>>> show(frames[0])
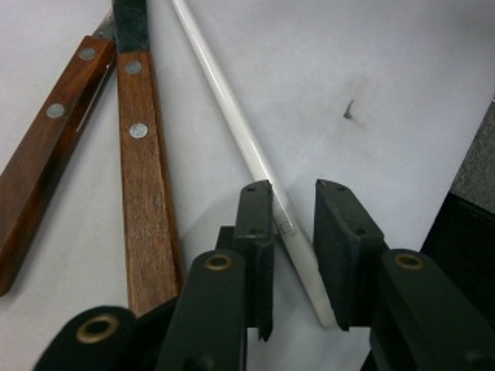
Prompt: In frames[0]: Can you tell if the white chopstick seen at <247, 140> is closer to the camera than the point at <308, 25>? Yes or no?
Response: Yes

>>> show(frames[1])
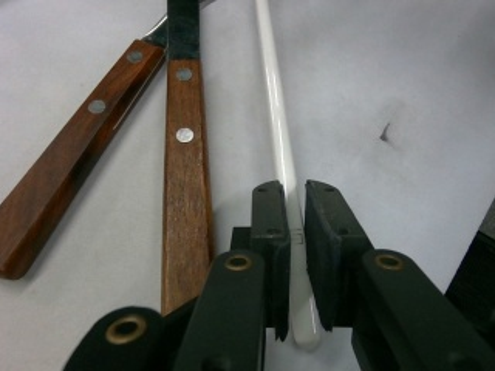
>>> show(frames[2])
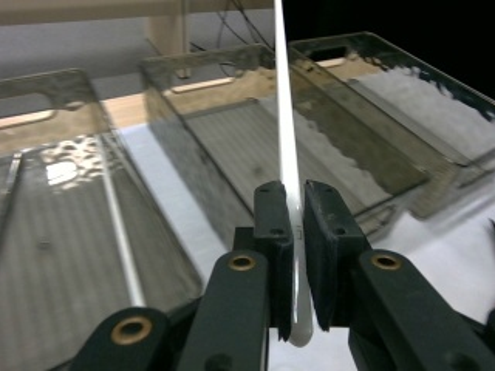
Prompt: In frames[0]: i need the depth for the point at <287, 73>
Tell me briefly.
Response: Looks like 13.8 centimetres.

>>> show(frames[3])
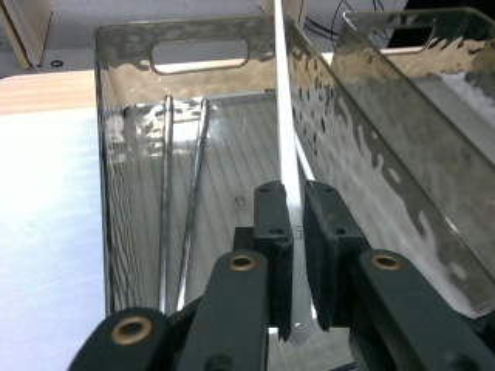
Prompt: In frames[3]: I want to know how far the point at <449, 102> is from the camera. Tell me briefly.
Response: Around 35.1 centimetres.

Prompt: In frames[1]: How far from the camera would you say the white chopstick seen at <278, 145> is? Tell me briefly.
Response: It's about 12.4 centimetres away.

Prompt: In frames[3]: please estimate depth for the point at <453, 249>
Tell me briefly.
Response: 15.3 centimetres, roughly.

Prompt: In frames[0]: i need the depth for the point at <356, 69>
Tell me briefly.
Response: Maybe 13.9 centimetres.

